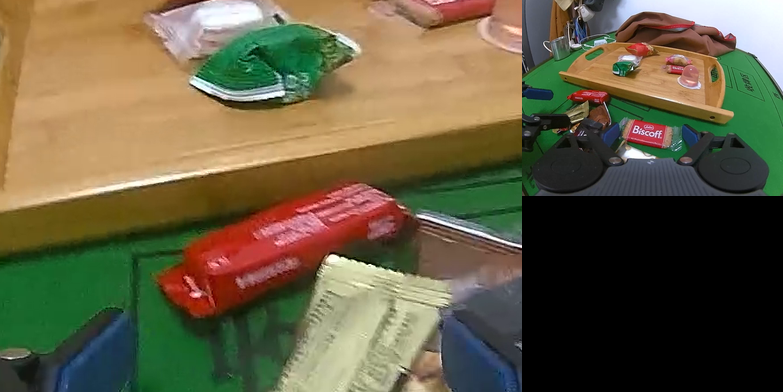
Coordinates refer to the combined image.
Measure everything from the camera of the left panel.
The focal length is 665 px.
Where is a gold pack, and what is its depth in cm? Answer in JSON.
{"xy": [350, 374], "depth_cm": 16.1}
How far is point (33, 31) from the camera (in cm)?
34.8
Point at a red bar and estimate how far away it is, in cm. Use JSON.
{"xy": [287, 244], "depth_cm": 20.3}
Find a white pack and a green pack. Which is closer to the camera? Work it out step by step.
White pack: at (216, 22), depth ≈ 30.6 cm
Green pack: at (274, 62), depth ≈ 27.1 cm
Compare the depths: 27.1 < 30.6
Closer to the camera: green pack
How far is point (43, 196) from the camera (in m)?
0.212
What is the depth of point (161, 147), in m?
0.262
